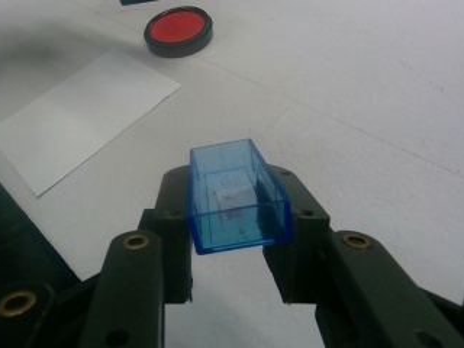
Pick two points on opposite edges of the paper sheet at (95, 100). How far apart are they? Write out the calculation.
Actual size ≈ 14.5 cm
Edges: (13, 163), (144, 65)
Apparent size = √((144 − 13)² + (163 − 65)²) = 164 px
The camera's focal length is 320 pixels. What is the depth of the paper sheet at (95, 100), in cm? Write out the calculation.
Distance from the camera = focal length × actual size ÷ apparent size = 320 × 14.5 ÷ 164 = 28.3 cm
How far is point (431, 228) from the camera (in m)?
0.178
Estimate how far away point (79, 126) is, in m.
0.268
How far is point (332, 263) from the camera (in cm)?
6.8
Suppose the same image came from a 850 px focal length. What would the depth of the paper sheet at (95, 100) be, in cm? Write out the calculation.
Distance from the camera = focal length × actual size ÷ apparent size = 850 × 14.5 ÷ 164 = 75.2 cm
